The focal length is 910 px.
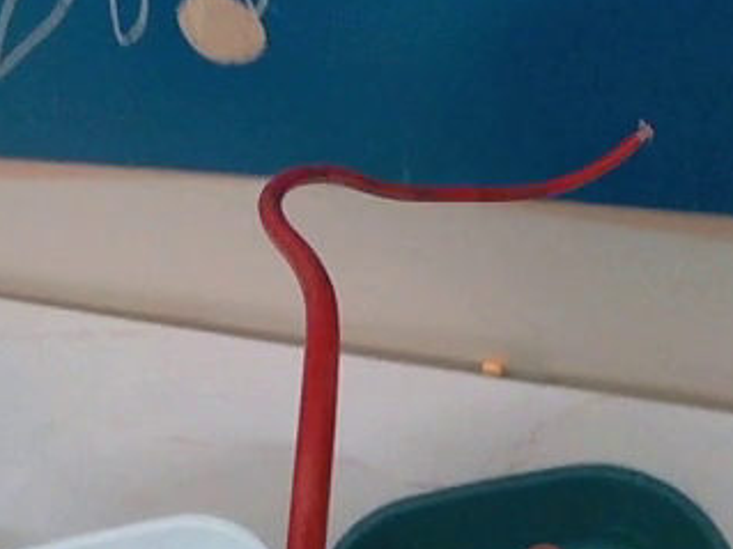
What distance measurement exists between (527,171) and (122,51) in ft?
0.564

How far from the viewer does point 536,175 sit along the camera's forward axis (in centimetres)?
36.9

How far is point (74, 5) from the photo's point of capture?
14.05 inches

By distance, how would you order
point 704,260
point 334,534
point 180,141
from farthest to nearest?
point 334,534 > point 180,141 > point 704,260

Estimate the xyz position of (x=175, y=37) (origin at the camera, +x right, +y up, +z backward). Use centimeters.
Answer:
(-7.6, 9.4, -35.7)

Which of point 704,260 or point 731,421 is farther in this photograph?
point 731,421

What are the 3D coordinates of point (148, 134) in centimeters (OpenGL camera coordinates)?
(-10.1, 6.4, -41.2)

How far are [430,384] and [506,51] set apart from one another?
0.702ft

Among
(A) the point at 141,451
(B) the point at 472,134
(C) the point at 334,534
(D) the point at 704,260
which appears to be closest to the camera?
(B) the point at 472,134

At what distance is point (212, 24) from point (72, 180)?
6.05 inches

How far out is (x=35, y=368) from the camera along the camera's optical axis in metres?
0.539

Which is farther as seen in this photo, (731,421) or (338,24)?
(731,421)

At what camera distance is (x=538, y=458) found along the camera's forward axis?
451 mm

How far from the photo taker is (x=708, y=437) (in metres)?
0.445

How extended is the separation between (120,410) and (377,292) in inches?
6.58

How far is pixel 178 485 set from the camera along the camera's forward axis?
1.559 ft

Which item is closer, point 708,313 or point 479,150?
point 479,150

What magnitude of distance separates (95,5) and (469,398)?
266mm

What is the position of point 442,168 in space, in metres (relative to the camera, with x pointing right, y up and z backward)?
(0.030, 0.043, -0.380)

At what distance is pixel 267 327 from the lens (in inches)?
20.90

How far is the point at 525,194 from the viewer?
37.5 cm

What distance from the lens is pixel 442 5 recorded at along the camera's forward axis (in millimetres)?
313

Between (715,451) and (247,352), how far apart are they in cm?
25.1
